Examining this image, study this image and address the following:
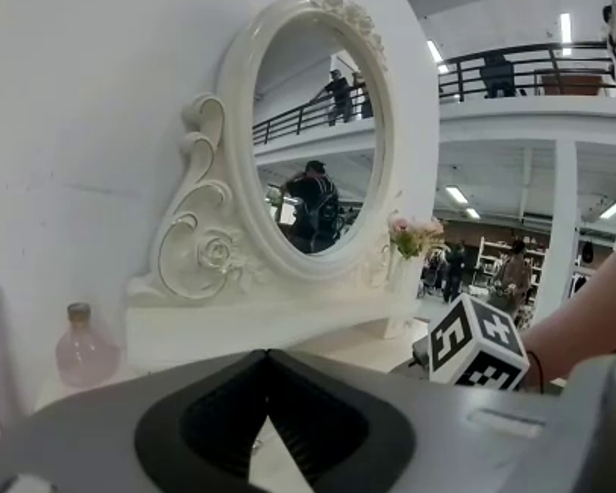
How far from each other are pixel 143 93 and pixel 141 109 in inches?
1.10

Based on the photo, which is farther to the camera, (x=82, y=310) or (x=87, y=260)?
(x=87, y=260)

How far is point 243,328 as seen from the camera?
12.29 inches

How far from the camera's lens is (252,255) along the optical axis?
39.0 centimetres

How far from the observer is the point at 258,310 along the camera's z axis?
39.3 cm

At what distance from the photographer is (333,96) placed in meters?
0.54

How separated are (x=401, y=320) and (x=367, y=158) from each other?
18.98 inches

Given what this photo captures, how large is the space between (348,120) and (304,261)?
41.8cm

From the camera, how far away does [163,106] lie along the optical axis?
27.4 centimetres

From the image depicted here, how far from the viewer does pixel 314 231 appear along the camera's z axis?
54.9cm

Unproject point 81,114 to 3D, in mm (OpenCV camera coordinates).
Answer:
(-306, -186, 195)

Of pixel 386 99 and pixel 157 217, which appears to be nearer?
pixel 157 217

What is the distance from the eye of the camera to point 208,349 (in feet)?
0.78

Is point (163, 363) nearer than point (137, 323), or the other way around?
point (163, 363)

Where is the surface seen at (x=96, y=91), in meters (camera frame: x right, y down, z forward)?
(-0.291, -0.224, 0.201)

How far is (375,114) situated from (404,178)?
23.1 centimetres

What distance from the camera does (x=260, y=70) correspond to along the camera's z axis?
0.35 m
